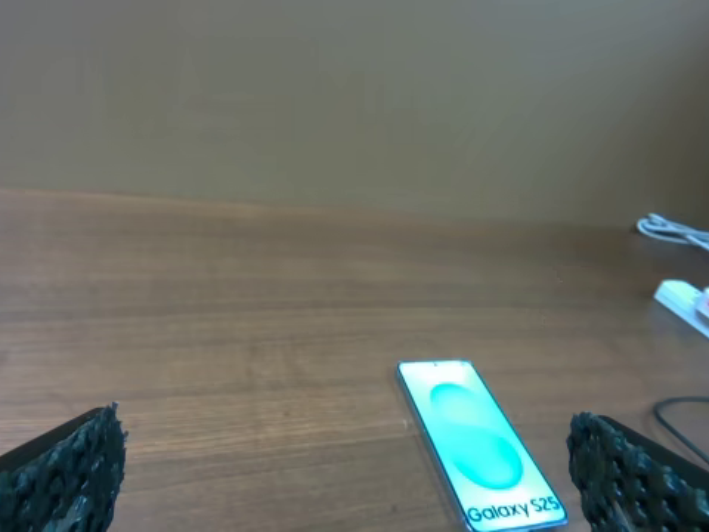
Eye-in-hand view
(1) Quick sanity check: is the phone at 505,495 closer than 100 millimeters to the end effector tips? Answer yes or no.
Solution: no
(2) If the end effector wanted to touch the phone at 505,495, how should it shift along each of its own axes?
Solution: right: 94 millimeters, down: 187 millimeters and forward: 135 millimeters
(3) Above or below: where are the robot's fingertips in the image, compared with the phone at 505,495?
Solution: above
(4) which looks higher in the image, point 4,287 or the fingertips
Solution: point 4,287
